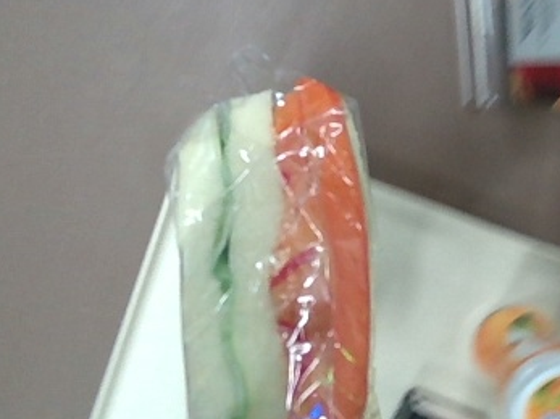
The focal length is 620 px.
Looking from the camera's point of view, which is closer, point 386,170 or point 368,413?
point 368,413

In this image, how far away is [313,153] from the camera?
0.156 m

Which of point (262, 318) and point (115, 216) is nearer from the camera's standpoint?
point (262, 318)

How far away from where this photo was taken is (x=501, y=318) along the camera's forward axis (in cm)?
37.4

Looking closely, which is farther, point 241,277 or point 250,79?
point 250,79

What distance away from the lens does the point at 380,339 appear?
1.255 feet

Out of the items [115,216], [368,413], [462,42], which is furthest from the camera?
[115,216]

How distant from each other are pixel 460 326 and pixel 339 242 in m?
0.264

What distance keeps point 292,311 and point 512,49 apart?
9.70 inches

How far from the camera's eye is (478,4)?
33.6 cm

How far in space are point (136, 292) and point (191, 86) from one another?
0.128 meters

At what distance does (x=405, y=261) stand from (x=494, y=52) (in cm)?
13.2

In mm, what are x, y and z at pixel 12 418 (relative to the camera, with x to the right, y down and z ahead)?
(-167, 131, 406)

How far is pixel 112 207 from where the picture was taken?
374 mm

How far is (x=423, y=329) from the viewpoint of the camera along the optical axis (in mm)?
381

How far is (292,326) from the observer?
13.4cm

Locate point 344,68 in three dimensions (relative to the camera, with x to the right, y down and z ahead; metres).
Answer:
(0.037, -0.080, 0.350)

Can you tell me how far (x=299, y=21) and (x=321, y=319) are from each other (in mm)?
248

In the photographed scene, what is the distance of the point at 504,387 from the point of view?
0.331m

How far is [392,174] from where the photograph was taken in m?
0.362

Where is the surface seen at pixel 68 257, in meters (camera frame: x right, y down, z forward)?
(-0.125, 0.028, 0.381)

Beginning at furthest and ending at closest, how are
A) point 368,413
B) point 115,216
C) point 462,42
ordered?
point 115,216, point 462,42, point 368,413
